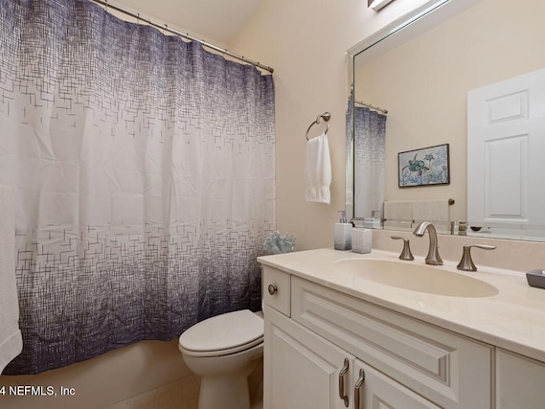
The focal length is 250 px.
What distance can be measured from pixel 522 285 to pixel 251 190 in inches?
54.7

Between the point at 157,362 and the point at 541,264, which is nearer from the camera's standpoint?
the point at 541,264

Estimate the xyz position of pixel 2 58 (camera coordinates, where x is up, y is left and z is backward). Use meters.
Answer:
(0.61, 1.13, -1.05)

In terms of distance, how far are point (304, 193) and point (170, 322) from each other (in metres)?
1.08

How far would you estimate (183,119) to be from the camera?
1469 millimetres

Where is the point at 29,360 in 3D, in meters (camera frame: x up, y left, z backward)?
(-0.68, 1.06, -1.09)

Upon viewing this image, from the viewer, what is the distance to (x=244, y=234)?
5.55 feet

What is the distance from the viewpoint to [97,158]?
126 centimetres

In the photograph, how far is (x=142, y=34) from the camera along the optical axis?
139 centimetres

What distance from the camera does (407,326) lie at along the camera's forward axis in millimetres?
526

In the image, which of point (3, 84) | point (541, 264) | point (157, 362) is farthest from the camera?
point (157, 362)

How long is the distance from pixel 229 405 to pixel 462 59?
5.79ft

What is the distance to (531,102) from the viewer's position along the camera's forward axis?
726 millimetres

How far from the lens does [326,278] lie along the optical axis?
2.38ft

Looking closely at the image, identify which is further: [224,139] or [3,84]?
[224,139]

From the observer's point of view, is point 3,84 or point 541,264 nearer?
point 541,264

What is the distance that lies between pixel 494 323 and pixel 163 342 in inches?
65.0

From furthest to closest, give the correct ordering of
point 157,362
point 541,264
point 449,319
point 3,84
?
point 157,362 > point 3,84 > point 541,264 > point 449,319

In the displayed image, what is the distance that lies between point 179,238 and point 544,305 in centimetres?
144

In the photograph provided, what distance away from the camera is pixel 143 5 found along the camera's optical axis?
6.19 ft

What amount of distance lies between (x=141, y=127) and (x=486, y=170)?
5.21 feet

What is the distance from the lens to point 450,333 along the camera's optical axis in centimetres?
46

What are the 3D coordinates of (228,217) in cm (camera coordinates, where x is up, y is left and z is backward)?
(-9, 29, -164)
